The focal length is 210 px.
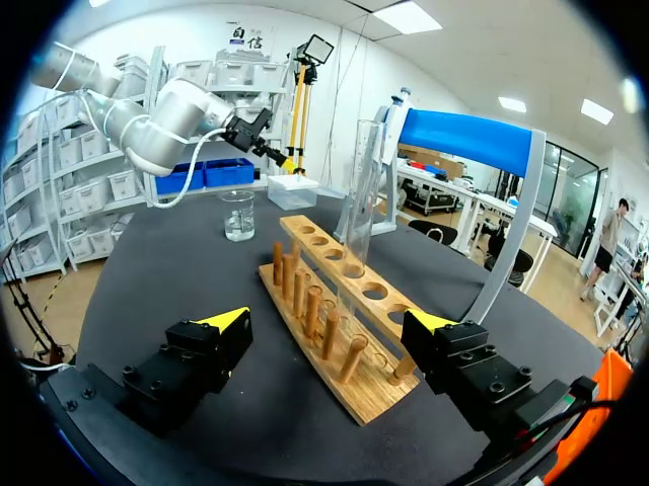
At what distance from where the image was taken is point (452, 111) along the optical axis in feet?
12.128

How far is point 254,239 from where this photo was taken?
1.291ft

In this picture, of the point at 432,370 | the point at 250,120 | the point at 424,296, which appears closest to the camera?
the point at 432,370

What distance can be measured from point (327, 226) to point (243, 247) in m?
0.192

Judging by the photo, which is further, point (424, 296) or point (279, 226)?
point (279, 226)

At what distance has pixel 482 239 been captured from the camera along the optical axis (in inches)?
103.10

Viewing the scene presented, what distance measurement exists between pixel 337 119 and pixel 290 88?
1064 millimetres

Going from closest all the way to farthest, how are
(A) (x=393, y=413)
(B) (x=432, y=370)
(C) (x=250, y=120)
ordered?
1. (B) (x=432, y=370)
2. (A) (x=393, y=413)
3. (C) (x=250, y=120)

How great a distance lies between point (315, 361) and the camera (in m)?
0.174

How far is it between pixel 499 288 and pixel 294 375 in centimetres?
24.6

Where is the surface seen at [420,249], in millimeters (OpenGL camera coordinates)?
(191, -27, -419)

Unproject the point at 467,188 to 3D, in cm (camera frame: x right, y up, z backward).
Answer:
(118.7, 40.9, -151.6)

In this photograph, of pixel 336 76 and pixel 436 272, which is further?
pixel 336 76

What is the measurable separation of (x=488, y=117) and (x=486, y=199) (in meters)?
4.887

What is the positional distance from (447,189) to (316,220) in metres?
1.544

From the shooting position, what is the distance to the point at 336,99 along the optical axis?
7.563ft

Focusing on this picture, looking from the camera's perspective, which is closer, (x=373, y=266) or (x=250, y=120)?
(x=373, y=266)

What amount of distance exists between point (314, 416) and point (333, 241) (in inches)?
7.00

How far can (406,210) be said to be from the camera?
10.517 ft

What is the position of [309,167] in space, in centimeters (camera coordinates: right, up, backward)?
(-23.6, 85.5, -254.6)

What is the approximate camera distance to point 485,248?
233.6cm

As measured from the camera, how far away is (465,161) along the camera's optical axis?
4770 millimetres

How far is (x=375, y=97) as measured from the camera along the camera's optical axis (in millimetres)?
2585
